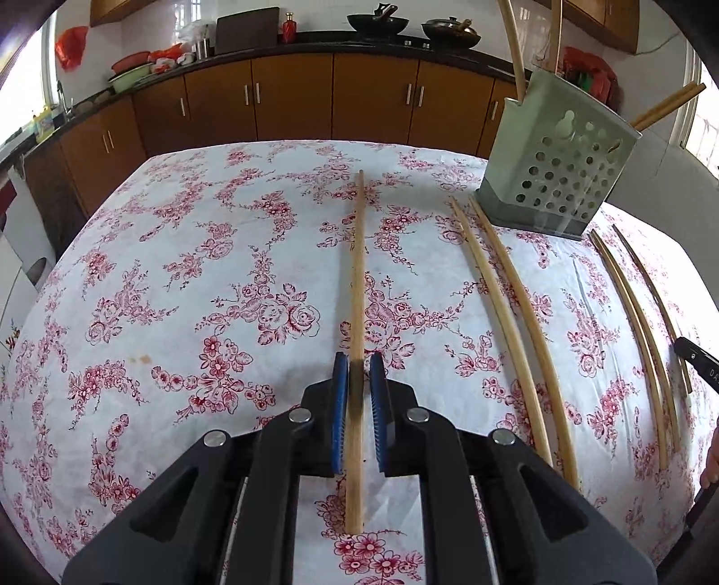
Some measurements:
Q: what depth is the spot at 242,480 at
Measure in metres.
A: 0.062
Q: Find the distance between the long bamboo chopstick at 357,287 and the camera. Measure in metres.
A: 0.156
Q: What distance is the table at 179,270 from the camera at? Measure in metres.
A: 0.155
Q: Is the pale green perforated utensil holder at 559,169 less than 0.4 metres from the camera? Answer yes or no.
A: yes
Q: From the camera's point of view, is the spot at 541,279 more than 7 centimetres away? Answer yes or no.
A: yes
